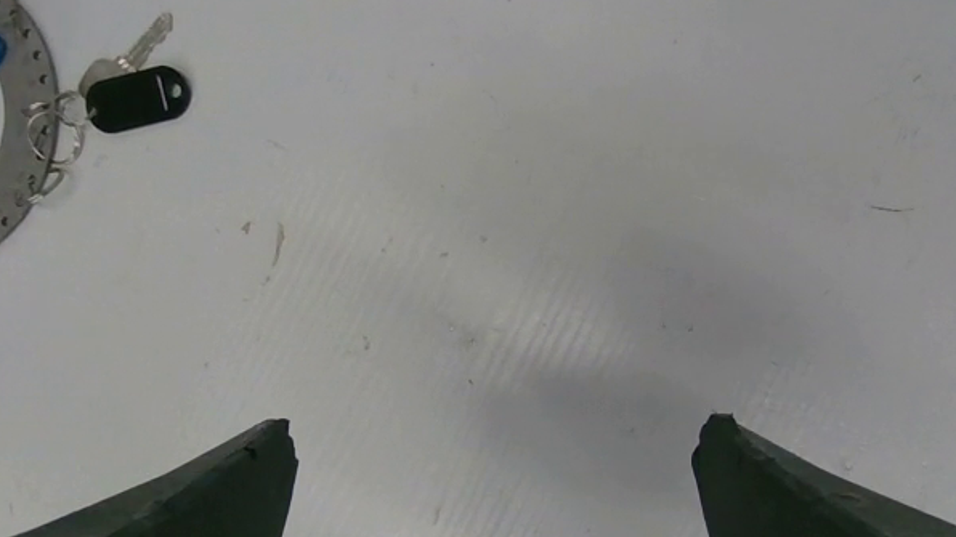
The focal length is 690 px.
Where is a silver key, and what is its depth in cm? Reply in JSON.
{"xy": [109, 68], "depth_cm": 30.0}
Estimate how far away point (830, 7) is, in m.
0.246
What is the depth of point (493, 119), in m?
0.268
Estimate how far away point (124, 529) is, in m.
0.086
